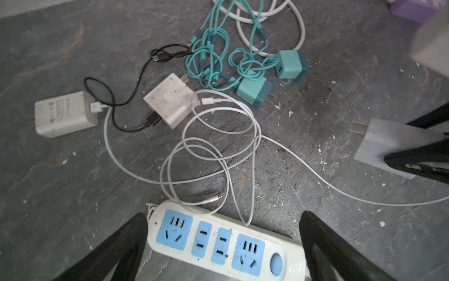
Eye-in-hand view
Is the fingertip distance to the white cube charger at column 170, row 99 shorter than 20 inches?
Yes
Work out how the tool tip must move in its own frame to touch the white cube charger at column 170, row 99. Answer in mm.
74 millimeters to the left, then 27 millimeters up, then 157 millimeters forward
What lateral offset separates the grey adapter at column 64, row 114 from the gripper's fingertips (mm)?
210 millimeters to the left
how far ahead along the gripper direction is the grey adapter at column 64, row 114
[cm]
13.7 centimeters
